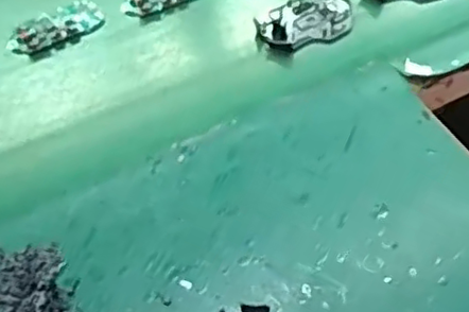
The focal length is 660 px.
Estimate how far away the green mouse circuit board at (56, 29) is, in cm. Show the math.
Edges: (8, 49), (102, 12)
True size ≈ 10.7 cm
Size in the image = sqrt((102 - 8)^2 + (49 - 12)^2) = 101 px
Distance = focal length * true size / size in the image = 660 * 10.7 / 101 = 69.9 cm
